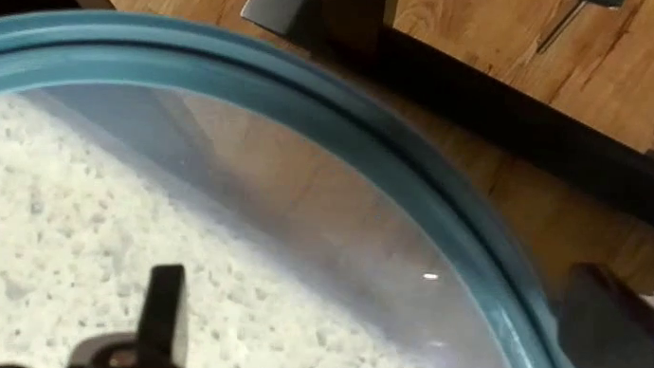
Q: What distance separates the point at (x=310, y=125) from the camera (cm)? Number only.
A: 20.4
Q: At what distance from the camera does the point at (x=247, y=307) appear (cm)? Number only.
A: 20.0
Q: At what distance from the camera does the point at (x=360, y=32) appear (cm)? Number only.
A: 93.6
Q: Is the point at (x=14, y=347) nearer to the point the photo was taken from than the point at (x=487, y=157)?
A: Yes
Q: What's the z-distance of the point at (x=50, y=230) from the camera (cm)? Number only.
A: 20.5
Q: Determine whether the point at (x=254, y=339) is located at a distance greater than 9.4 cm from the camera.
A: Yes
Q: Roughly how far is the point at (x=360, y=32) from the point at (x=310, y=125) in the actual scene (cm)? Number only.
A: 75.6
